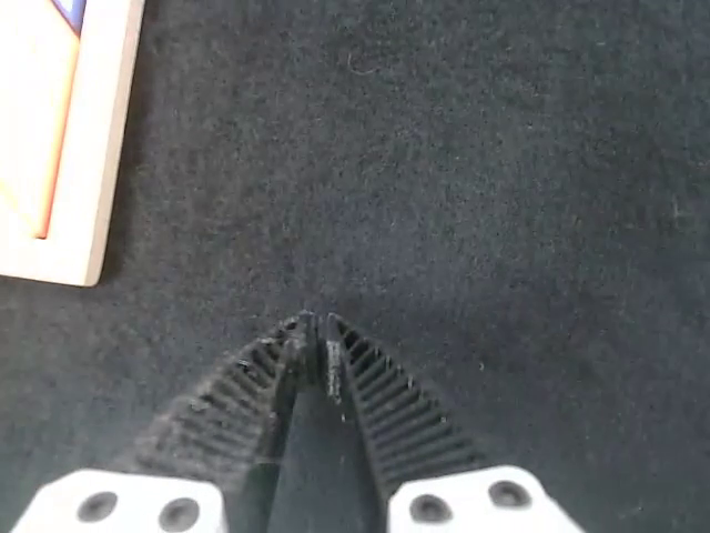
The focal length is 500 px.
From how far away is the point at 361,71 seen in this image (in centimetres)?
13.7

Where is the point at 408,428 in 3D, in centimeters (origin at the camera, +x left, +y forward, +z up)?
(-0.8, 9.2, -3.0)

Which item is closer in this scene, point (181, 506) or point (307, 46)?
point (181, 506)

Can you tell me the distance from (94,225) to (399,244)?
0.08 meters

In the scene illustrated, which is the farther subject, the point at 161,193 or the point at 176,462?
the point at 161,193

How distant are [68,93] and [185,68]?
0.096 ft

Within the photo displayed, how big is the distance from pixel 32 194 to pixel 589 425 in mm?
156

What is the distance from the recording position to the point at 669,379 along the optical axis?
14.2 cm

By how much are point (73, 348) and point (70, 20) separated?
0.08m

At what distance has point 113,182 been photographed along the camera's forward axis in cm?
12.8

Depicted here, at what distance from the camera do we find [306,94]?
0.444 feet

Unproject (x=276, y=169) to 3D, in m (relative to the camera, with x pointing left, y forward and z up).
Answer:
(0.024, 0.133, 0.026)

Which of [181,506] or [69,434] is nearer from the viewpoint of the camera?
[181,506]

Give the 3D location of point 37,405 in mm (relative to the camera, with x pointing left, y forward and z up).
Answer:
(81, 123, -34)

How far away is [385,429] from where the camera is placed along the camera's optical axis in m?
0.09

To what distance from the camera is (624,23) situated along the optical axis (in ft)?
0.47

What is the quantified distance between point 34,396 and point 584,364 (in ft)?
0.47

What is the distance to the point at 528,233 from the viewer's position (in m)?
0.14

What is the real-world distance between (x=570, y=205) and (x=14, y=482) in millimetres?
160

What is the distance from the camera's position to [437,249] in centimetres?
13.7

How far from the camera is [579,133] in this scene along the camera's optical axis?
0.466 ft
